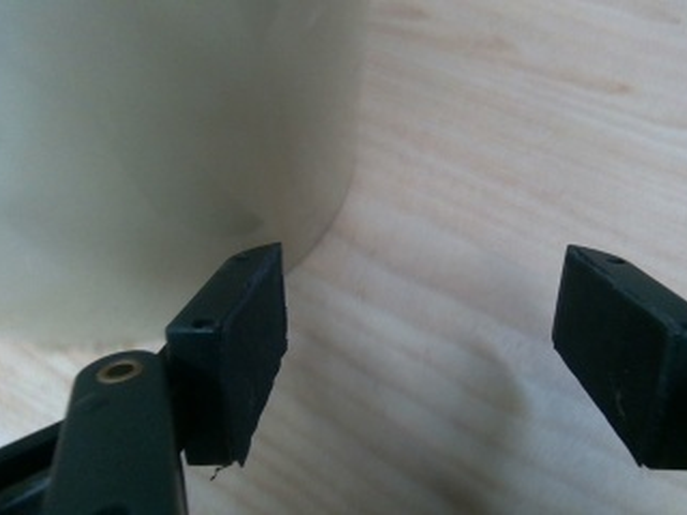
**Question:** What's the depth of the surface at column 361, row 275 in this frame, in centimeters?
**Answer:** About 12.9 centimeters

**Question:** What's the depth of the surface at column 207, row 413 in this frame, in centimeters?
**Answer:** About 7.0 centimeters

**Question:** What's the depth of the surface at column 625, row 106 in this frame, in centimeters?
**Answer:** About 16.3 centimeters

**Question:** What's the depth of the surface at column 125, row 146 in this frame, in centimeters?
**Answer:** About 7.3 centimeters

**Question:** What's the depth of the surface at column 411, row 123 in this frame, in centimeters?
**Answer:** About 15.7 centimeters

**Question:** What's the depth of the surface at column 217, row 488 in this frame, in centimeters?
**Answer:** About 10.4 centimeters

